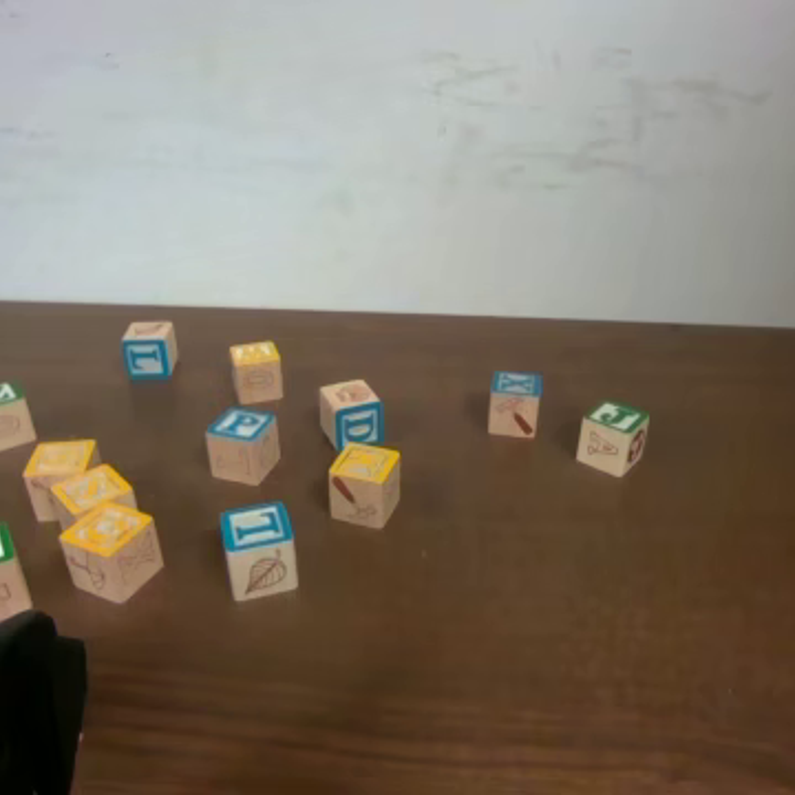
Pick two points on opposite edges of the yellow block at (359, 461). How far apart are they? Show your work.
Actual size ≈ 2.8 cm
Edges: (339, 457), (391, 468)
Size in pixels = √((391 - 339)² + (468 - 457)²) = 53 px
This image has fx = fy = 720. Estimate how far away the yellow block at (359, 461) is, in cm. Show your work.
Distance from the camera = focal length · actual size / size in pixels = 720 · 2.8 / 53 = 38.0 cm
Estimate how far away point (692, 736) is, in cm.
27.5
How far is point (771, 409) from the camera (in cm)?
50.0
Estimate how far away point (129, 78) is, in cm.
54.6
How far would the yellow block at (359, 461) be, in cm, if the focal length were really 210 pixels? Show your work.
Distance from the camera = focal length · actual size / size in pixels = 210 · 2.8 / 53 = 11.1 cm
